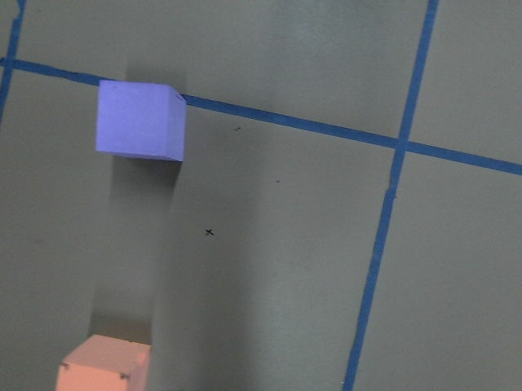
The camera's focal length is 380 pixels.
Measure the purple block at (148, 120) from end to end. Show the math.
True size ~ 7.9 cm
Opposite edges: (97, 118), (184, 123)
Size in pixels = sqrt((184 - 97)**2 + (123 - 118)**2) = 87 px
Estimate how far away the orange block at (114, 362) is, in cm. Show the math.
True size ~ 8.1 cm
Opposite edges: (62, 362), (148, 362)
Size in pixels = 148 - 62 = 86 px
Depth = focal length * true size / size in pixels = 380 * 8.1 / 86 = 35.8 cm
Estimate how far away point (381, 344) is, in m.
0.376
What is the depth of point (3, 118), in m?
0.381
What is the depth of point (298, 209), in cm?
37.6
